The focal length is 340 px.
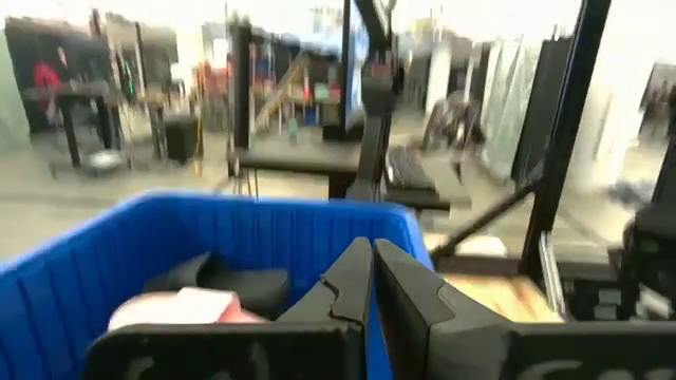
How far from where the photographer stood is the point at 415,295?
0.225 feet

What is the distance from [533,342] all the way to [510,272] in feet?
2.634

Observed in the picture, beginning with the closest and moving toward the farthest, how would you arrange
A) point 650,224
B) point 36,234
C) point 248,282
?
1. point 248,282
2. point 650,224
3. point 36,234

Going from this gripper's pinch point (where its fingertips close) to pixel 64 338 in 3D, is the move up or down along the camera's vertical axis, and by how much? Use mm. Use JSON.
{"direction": "down", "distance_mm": 148}

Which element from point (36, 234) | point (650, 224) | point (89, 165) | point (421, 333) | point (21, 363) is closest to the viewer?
point (421, 333)

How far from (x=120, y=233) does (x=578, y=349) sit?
1.859ft

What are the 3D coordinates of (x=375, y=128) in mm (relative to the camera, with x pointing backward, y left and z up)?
(-676, -68, 129)

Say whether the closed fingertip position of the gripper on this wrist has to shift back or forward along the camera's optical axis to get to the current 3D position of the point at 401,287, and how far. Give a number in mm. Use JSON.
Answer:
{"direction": "back", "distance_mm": 36}

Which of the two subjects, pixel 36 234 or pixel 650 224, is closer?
pixel 650 224

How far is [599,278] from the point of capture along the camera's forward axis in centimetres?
73.0

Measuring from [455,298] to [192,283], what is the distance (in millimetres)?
476

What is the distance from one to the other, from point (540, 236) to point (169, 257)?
0.719m

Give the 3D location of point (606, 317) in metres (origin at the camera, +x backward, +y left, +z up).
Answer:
(-0.741, -0.582, -0.271)

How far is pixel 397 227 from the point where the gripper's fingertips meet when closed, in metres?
0.407

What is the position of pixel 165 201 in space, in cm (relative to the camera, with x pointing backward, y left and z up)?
(-55.4, 28.6, -1.3)

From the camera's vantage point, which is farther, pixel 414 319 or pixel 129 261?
pixel 129 261

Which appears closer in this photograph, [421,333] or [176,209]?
[421,333]

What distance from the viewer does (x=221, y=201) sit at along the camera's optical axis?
54.9 centimetres

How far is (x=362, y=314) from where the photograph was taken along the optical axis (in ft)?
0.200

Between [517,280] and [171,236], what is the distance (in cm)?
67.5

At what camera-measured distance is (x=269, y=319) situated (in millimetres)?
480

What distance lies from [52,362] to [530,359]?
508 millimetres

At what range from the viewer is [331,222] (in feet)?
1.793

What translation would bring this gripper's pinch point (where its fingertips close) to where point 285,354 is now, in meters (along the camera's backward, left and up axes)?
(0.074, 0.016, 0.002)

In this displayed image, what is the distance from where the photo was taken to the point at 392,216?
0.530 m

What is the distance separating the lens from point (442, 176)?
115.7 centimetres

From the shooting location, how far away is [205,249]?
0.573m
